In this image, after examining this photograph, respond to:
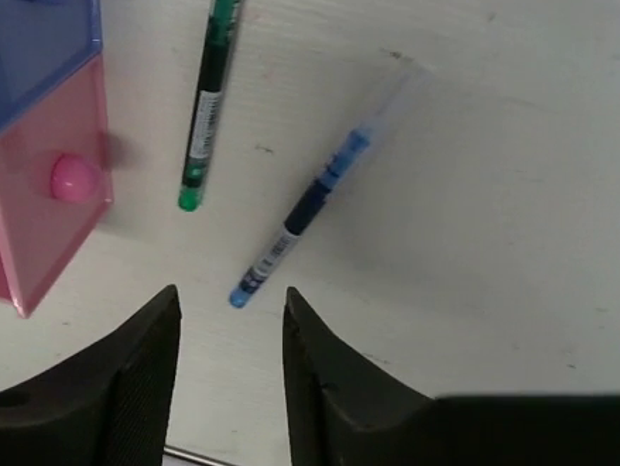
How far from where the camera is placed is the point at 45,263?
0.649 ft

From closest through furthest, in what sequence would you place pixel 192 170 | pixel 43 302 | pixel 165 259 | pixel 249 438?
pixel 192 170, pixel 165 259, pixel 43 302, pixel 249 438

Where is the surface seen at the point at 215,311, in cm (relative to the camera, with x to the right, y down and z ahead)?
(-5.0, 4.1, 28.5)

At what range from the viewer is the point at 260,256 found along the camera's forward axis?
0.250m

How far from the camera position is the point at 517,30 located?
182 mm

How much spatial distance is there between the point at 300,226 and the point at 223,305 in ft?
0.245

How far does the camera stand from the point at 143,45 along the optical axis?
0.203 meters

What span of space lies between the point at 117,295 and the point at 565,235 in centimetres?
21.5

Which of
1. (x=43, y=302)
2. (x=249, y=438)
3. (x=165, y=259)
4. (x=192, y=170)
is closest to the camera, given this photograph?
(x=192, y=170)

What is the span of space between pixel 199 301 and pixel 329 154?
112 millimetres

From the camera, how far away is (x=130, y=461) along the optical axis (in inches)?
3.44

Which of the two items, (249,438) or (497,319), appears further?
(249,438)

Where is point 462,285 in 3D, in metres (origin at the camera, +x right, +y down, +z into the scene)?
(0.066, 0.023, 0.248)

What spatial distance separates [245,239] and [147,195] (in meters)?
0.049

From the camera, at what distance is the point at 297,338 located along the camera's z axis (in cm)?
10.7

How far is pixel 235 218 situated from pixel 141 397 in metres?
0.154

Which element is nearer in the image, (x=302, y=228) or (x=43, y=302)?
(x=302, y=228)

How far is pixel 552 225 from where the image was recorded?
8.76 inches

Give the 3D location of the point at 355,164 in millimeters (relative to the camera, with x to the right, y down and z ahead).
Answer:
(17, -26, 217)

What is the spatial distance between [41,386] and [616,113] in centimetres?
19.2

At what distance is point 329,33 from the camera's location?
0.624 ft

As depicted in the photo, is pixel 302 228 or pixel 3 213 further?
pixel 302 228

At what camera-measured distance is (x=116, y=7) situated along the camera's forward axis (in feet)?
0.641
